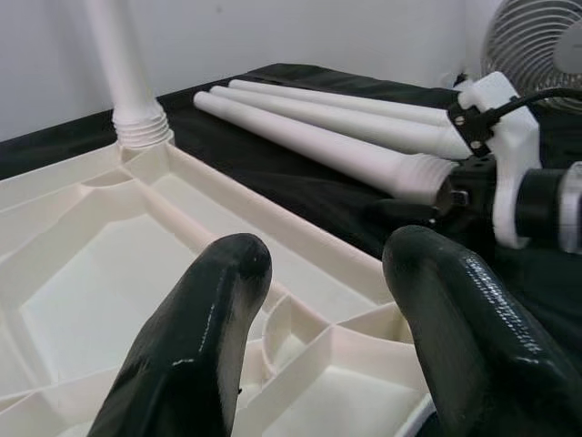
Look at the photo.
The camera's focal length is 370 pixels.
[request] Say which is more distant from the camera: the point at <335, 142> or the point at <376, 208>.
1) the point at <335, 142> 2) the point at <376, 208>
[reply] 1
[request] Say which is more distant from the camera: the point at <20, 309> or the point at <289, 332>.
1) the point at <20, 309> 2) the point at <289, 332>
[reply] 1
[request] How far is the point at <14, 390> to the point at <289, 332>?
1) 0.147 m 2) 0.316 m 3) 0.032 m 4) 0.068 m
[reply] 1
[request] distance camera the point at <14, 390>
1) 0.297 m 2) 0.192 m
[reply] 2
